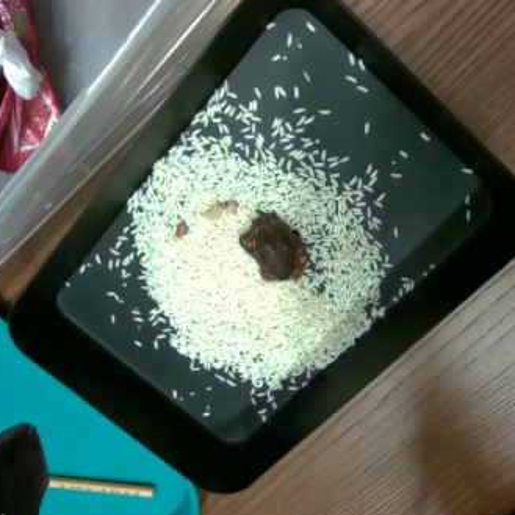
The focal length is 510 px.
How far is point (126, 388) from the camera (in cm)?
35.0
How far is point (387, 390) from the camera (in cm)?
34.6
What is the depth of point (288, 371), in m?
0.345
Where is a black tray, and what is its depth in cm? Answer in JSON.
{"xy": [221, 448], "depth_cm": 36.5}
